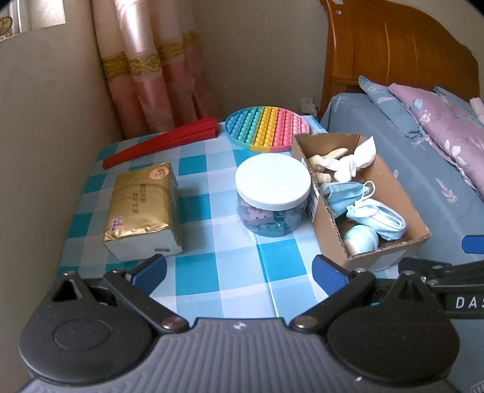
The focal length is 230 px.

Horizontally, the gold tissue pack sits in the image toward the left.
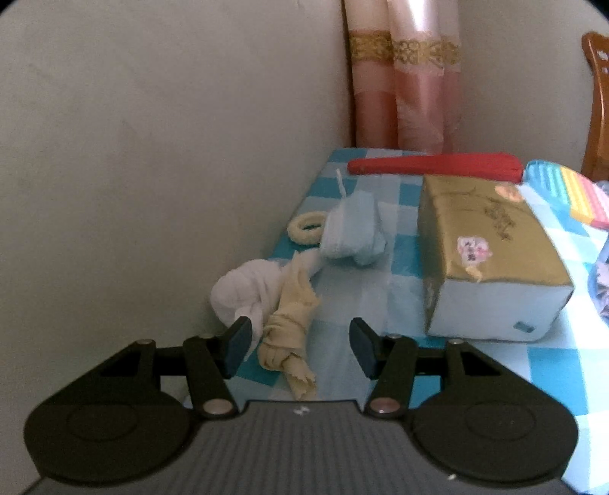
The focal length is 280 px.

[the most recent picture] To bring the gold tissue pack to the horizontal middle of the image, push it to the left.
